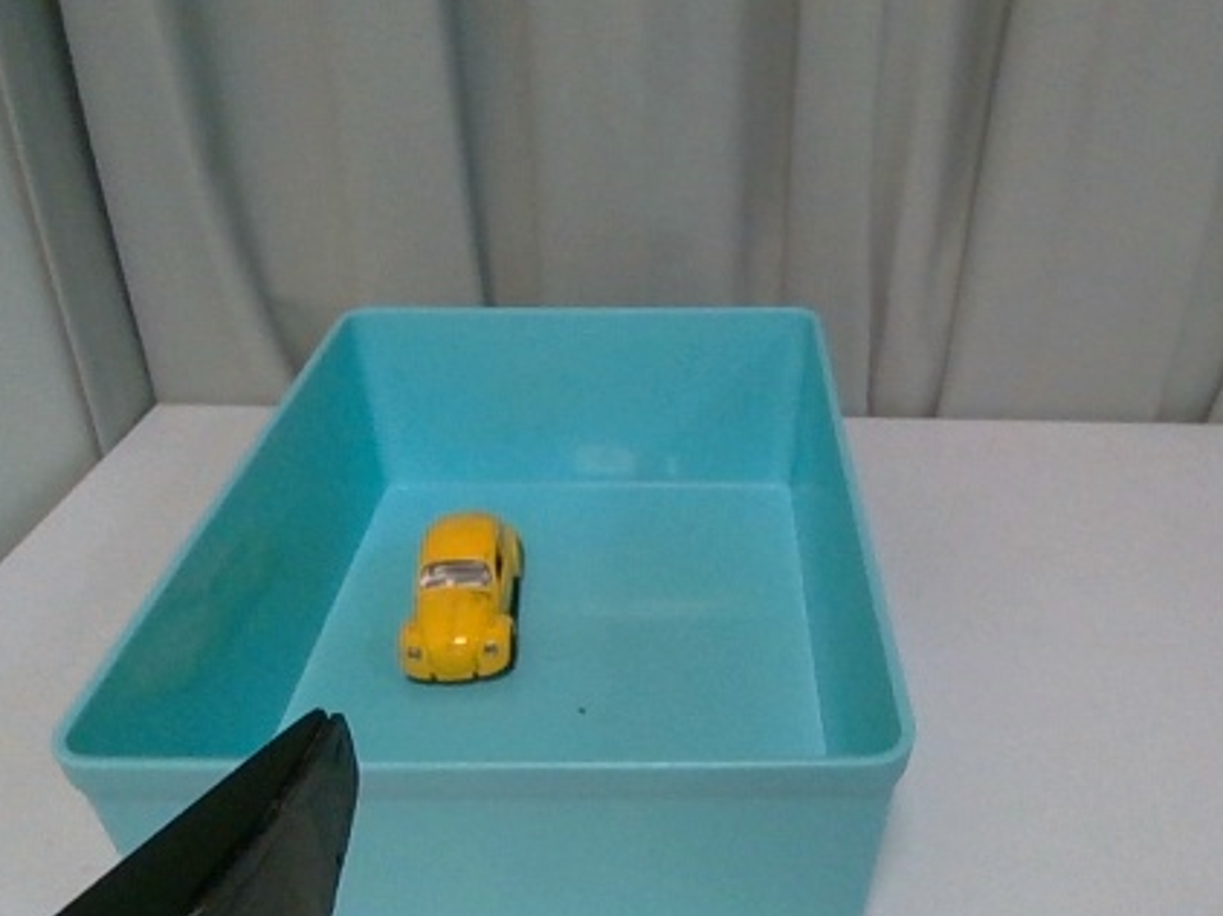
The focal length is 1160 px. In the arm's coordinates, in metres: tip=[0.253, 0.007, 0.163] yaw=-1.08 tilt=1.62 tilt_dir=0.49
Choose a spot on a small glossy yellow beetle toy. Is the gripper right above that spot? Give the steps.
Small glossy yellow beetle toy: at (462, 595)
Spot straight below the gripper: below the picture
Gap right in the picture ≈ -0.101 m
Gap up in the picture ≈ 0.319 m
Picture right, in the arm's axes = (cos(yaw), sin(yaw)) = (cos(-1.08), sin(-1.08)) = (0.471, -0.882)
Picture up, in the arm's axes = (-sin(yaw), cos(yaw)) = (0.882, 0.471)
Move = gap right · picture right + gap up · picture up = -0.101 · (0.471, -0.882) + 0.319 · (0.882, 0.471) = (0.234, 0.239) m
New position = tip + move = (0.253, 0.007) + (0.234, 0.239) = (0.487, 0.246) m
Distance to move = √(0.234² + 0.239²) = 0.334 m
Lined up (within 0.02 m)? 0.334 ≥ 0.02, so no
